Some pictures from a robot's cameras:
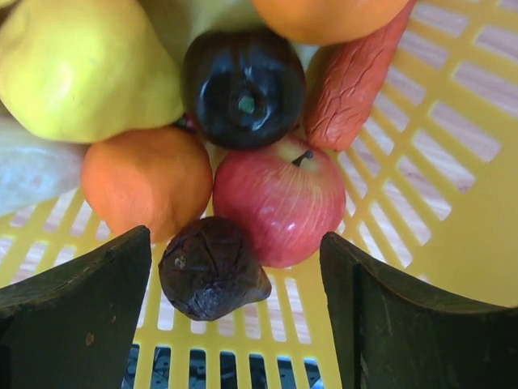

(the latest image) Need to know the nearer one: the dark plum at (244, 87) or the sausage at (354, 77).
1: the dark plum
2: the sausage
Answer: 1
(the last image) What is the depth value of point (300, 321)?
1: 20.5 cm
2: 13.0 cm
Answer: 1
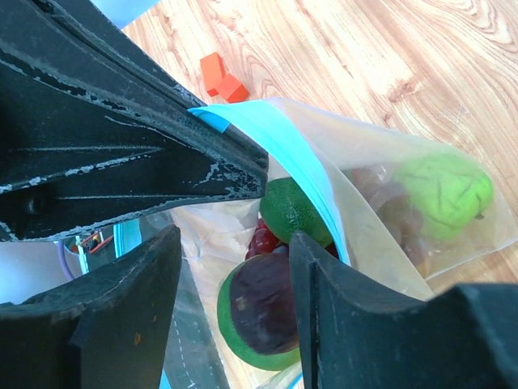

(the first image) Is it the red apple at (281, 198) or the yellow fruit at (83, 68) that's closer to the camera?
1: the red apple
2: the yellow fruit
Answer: 2
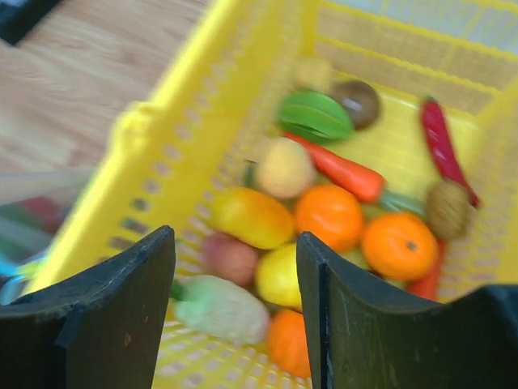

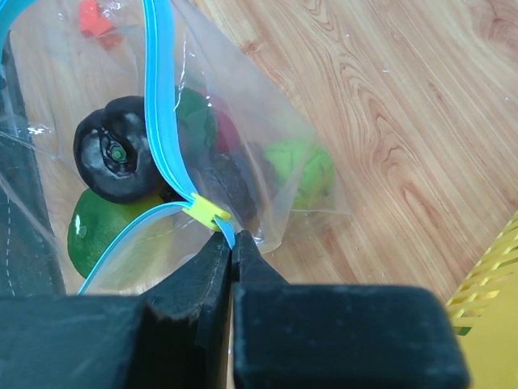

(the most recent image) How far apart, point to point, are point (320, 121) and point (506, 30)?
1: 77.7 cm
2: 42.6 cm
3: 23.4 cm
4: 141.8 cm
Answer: 3
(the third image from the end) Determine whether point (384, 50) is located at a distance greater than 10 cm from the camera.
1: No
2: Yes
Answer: 2
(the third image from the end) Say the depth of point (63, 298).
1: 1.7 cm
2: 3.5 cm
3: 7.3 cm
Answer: 3
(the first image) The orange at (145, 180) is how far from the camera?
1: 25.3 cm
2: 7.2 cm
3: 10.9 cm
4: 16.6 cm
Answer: 4
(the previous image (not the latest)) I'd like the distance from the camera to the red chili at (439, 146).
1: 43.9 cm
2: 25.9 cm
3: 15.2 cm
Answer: 1
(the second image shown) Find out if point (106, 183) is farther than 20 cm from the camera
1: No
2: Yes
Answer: 1
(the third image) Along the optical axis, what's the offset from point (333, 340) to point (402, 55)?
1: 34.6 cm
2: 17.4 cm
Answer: 1
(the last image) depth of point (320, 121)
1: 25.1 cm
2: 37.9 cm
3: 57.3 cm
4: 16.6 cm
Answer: 2
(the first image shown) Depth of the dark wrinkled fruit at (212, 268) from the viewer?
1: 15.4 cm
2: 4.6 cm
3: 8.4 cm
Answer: 1
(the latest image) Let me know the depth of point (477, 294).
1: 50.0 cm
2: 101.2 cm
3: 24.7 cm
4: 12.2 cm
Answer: 3
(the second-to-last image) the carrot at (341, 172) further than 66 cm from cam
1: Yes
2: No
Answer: 2
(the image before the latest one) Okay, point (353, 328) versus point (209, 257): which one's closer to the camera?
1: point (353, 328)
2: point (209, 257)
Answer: 1
